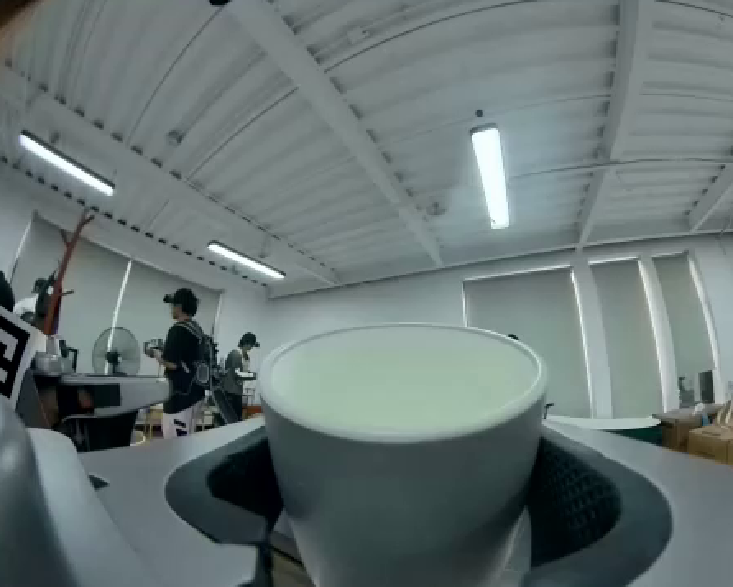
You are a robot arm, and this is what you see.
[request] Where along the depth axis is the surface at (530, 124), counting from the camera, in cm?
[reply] Approximately 163.7 cm
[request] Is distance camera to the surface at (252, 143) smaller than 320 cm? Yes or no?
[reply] Yes
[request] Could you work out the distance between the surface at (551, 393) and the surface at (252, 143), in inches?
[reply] Approximately 189.2 in
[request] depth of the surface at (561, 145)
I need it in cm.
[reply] Approximately 173.0 cm
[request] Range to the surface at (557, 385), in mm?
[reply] Approximately 2811 mm
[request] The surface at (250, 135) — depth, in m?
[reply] Approximately 2.098 m
